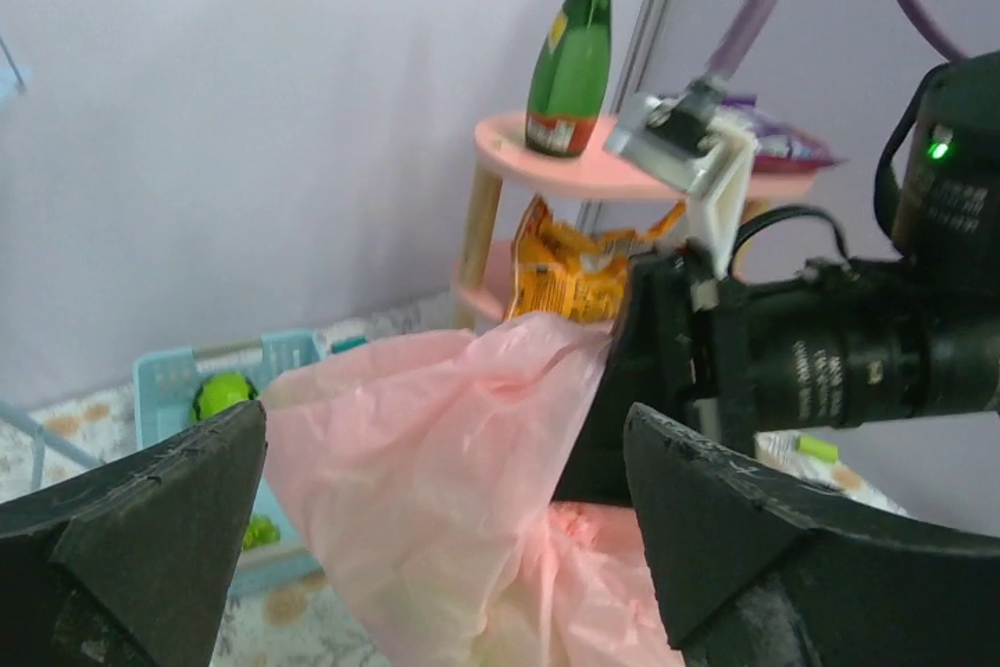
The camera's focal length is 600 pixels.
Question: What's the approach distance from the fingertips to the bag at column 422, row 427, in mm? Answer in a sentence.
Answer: Along where the gripper points, the separation between its tips and the bag at column 422, row 427 is 46 mm.

